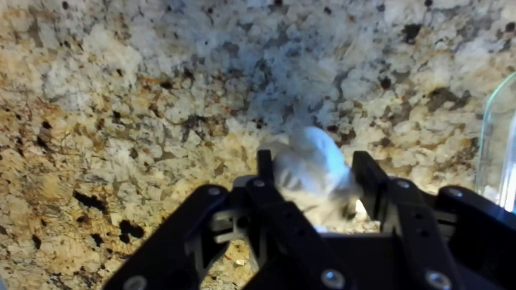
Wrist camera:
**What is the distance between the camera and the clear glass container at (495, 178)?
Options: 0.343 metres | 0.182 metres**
0.182 metres

